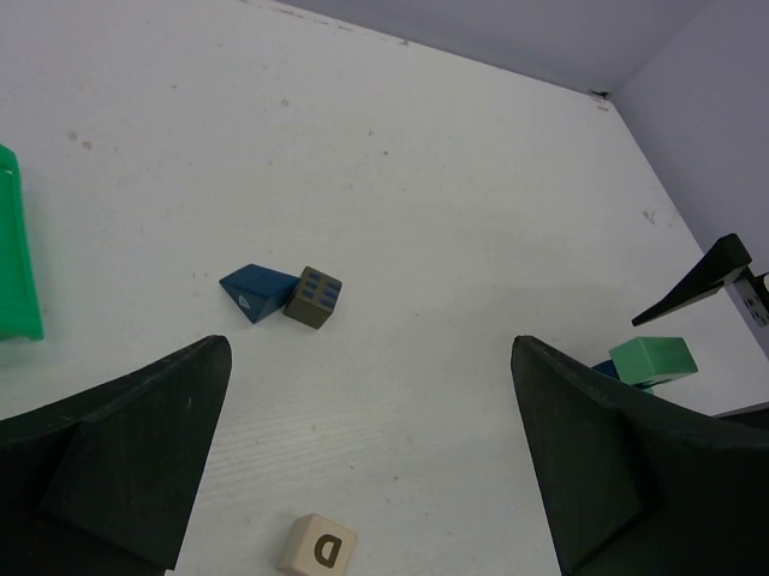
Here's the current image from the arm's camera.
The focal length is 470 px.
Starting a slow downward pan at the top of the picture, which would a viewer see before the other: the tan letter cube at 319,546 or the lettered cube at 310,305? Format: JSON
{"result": "the lettered cube"}
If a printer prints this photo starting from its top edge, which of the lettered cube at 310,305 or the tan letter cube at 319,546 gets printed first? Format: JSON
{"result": "the lettered cube"}
